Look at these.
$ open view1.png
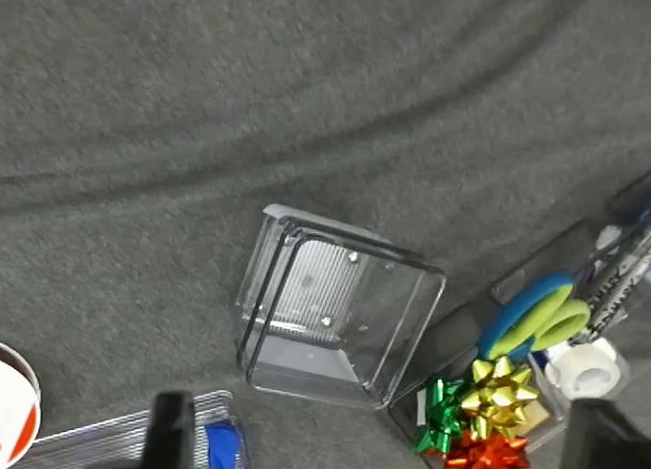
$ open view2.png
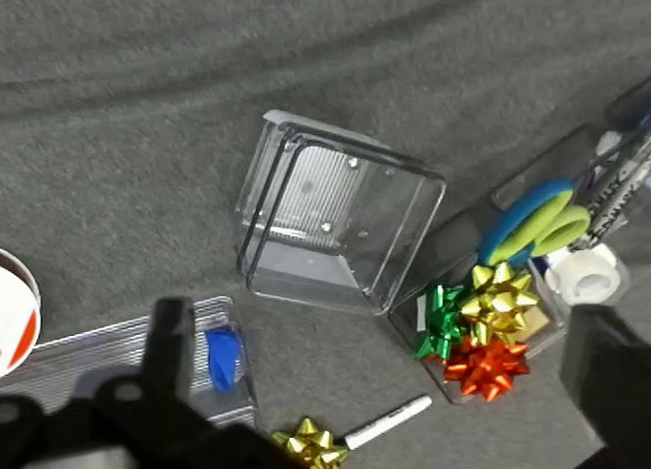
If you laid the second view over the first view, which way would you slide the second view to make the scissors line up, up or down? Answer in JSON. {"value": "down"}
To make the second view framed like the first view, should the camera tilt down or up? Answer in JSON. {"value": "up"}
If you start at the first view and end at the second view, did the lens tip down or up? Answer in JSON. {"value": "down"}
